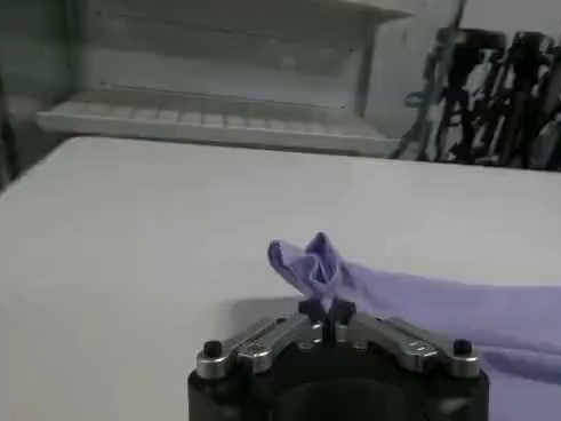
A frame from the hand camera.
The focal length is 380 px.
Pixel (471, 37) or the worktop seen at (142, 229): which one is farther away from the camera?
Answer:
pixel (471, 37)
What's the depth to pixel (200, 81)?
Answer:
approx. 125.8 centimeters
What's the camera depth reading for pixel (206, 247)?
Answer:
approx. 34.5 centimeters
If you measured straight from the worktop seen at (142, 229) to pixel (471, 37) with a ruler, what would you get?
Answer:
approx. 113.8 centimeters
What depth would a depth sensor at the camera report for pixel (165, 367)?
Answer:
approx. 22.2 centimeters
distance pixel (200, 81) and pixel (22, 370)
Answer:
approx. 116.9 centimeters
I need to know which of pixel (504, 82) and pixel (210, 166) is farther from the camera.
Answer:
pixel (504, 82)
Between pixel (206, 247) and pixel (210, 166), what's the distance?
Answer:
approx. 21.5 centimeters
